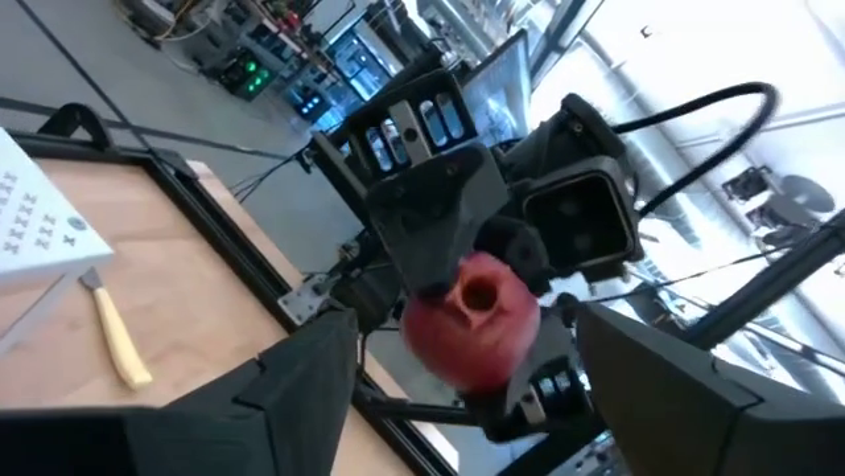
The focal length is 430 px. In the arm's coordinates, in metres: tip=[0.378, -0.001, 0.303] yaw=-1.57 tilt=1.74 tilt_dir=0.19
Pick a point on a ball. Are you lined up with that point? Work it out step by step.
Ball: at (469, 321)
Going straight down, the gripper lands: below the image
Gap right in the image ≈ 0.007 m
Gap up in the image ≈ 0.017 m
Image right, in the arm's axes = (cos(yaw), sin(yaw)) = (cos(-1.57), sin(-1.57)) = (0.001, -1.000)
Image up, in the arm's axes = (-sin(yaw), cos(yaw)) = (1.000, 0.001)
Move = gap right × image right + gap up × image up = 0.007 × (0.001, -1.000) + 0.017 × (1.000, 0.001) = (0.017, -0.007) m
Goal = tip + move = (0.378, -0.001) + (0.017, -0.007) = (0.395, -0.008) m
Length of the move = √(0.017² + (-0.007)²) = 0.018 m
Lined up (within 0.02 m)? 0.018 < 0.02, so yes
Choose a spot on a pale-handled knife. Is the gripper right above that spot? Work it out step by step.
Pale-handled knife: at (116, 332)
Going straight down, the gripper lands: below the image
Gap right in the image ≈ -0.124 m
Gap up in the image ≈ 0.265 m
Image right, in the arm's axes = (cos(yaw), sin(yaw)) = (cos(-1.57), sin(-1.57)) = (0.001, -1.000)
Image up, in the arm's axes = (-sin(yaw), cos(yaw)) = (1.000, 0.001)
Move = gap right × image right + gap up × image up = -0.124 × (0.001, -1.000) + 0.265 × (1.000, 0.001) = (0.265, 0.124) m
Goal = tip + move = (0.378, -0.001) + (0.265, 0.124) = (0.643, 0.123) m
Length of the move = √(0.265² + 0.124²) = 0.293 m
Lined up (within 0.02 m)? 0.293 ≥ 0.02, so no
